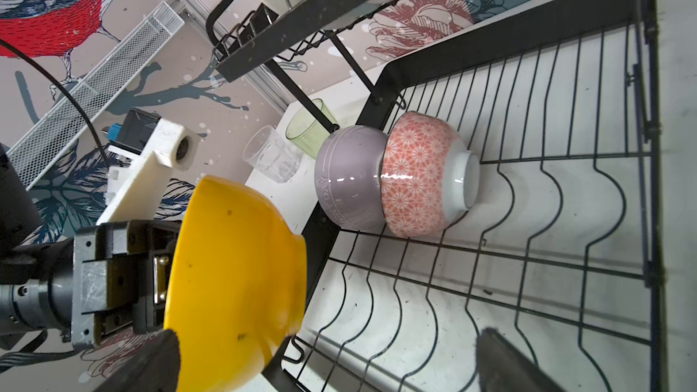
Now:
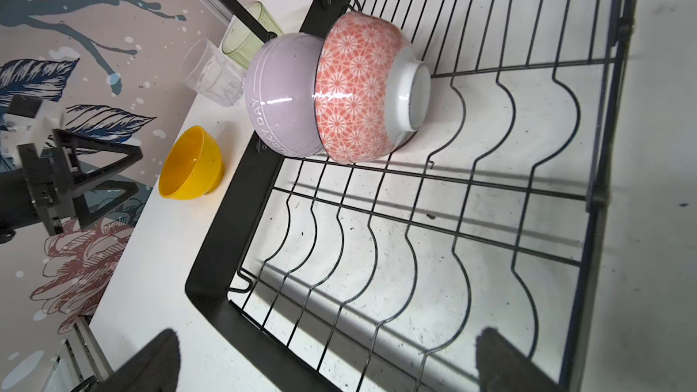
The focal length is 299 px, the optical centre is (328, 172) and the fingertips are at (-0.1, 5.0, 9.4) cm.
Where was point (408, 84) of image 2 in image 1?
[462, 170]
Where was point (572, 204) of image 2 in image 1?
[630, 283]
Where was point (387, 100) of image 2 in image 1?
[444, 182]
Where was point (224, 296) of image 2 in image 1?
[278, 364]
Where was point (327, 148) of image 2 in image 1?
[389, 222]
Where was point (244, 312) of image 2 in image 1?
[299, 382]
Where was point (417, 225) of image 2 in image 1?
[476, 299]
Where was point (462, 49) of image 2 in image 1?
[504, 140]
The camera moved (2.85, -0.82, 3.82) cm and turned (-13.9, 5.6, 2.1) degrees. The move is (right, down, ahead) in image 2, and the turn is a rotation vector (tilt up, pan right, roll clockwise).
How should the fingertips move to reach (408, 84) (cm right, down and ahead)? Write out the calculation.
Same point in image 1: (462, 170)
Lens distortion: small
With the camera's turn undone = (462, 170) rotated by (13.9, -5.6, -2.1) degrees = (430, 93)
Parallax in x = 430 - 408 = 22 px
Pixels from centre = 430 - 328 = 102 px
Depth = (focal length * move right - pixels from centre * move ahead) / parallax = (299 * 2.85 - 102 * 3.82) / 22 = (852.15 - 389.64) / 22 = 462.51 / 22 = 21.0 cm
Right of the camera ~ 5.6 cm
Down from the camera ~ -5.8 cm
From the fingertips = (right, down, depth) - fingertips = (5.6, -5.8, 21.0) - (-0.1, 5.0, 9.4) = (5.7, -10.8, 11.6) cm
Is that point where the fingertips would close? no
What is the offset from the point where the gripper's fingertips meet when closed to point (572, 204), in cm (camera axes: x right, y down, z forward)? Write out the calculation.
Same point in image 1: (630, 283)
Lens distortion: small, but non-square pixels can throw off triangulation
Depth ~ 18.8 cm
Right of the camera = (x - centre x) * depth / focal length = (572 - 328) * 18.8 / 299 = 15.3 cm
Down from the camera = (y - centre y) * depth / focal length = (204 - 172) * 18.8 / 299 = 2.0 cm
From the fingertips = (right, down, depth) - fingertips = (15.3, 2.0, 18.8) - (-0.1, 5.0, 9.4) = (15.4, -3.0, 9.4) cm
Is that point where the fingertips would close? no
